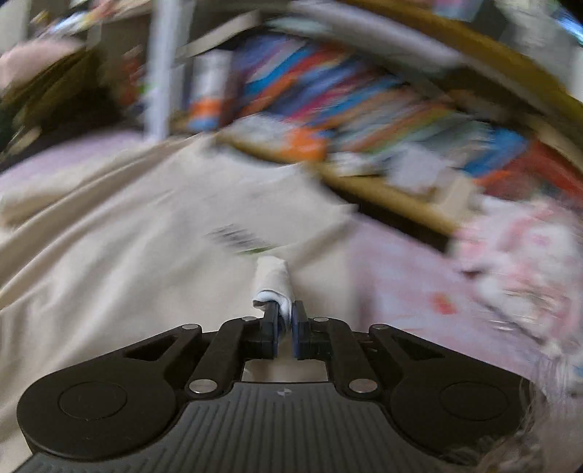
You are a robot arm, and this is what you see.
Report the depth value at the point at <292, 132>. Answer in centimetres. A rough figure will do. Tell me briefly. Seen from the camera, the point at <292, 132> lies at a depth of 41 cm.
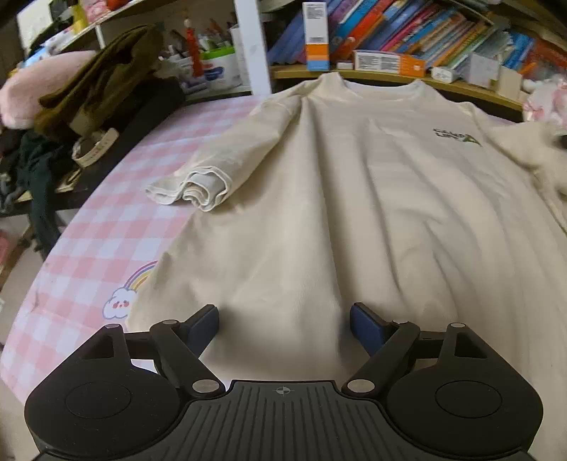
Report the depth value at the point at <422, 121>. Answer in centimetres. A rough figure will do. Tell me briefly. Seen from the camera, the point at <422, 121> lies at a depth of 33 cm.
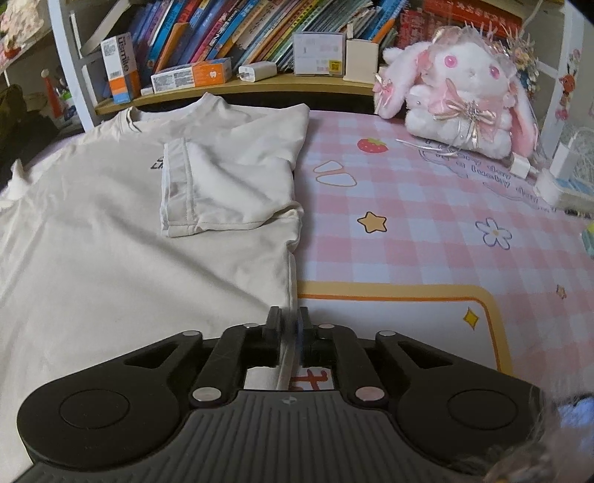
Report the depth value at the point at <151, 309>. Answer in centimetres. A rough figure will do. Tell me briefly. Seen from the camera, the point at <151, 309> lies at a depth of 17 cm.
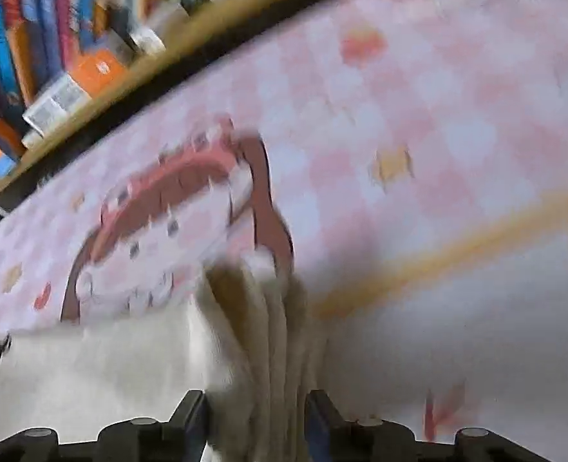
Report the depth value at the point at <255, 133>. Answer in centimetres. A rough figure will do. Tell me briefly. Seen from the camera, the point at <255, 133> lies at a depth of 34 cm.
